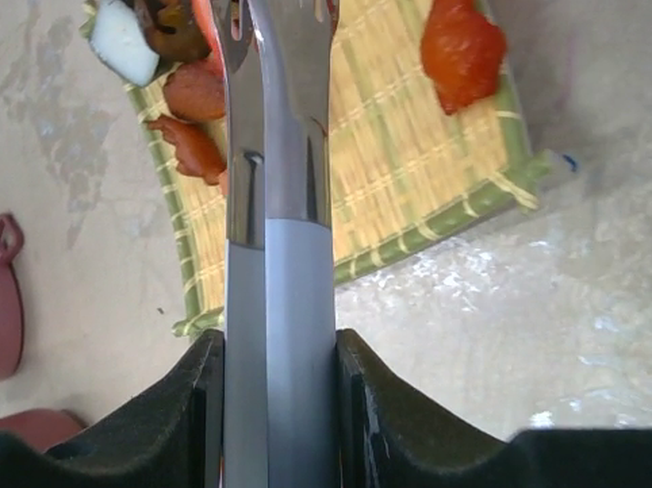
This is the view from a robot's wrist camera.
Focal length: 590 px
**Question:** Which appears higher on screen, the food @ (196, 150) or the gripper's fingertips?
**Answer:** the food @ (196, 150)

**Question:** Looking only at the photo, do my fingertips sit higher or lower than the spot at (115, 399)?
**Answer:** higher

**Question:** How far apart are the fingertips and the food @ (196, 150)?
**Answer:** 19.6 centimetres

